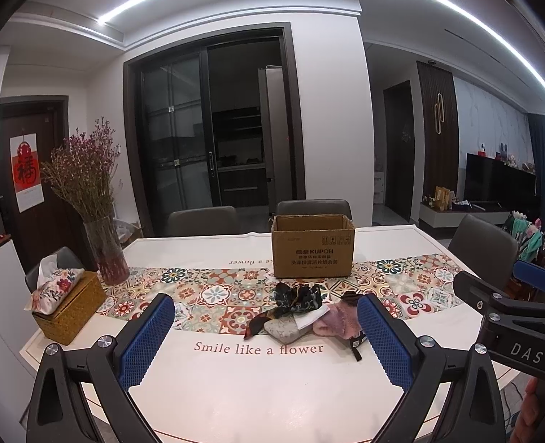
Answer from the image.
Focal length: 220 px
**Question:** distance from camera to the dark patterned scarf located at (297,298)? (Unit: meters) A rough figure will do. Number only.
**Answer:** 0.47

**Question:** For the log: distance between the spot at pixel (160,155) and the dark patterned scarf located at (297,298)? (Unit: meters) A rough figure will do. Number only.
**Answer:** 1.89

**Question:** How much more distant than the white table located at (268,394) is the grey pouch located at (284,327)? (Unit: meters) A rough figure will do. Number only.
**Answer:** 0.13

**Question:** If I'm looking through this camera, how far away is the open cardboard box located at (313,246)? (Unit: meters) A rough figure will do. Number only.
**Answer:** 0.60

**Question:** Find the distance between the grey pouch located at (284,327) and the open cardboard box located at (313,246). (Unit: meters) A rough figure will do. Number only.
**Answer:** 0.24

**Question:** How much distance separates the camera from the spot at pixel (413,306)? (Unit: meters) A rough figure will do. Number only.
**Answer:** 0.46

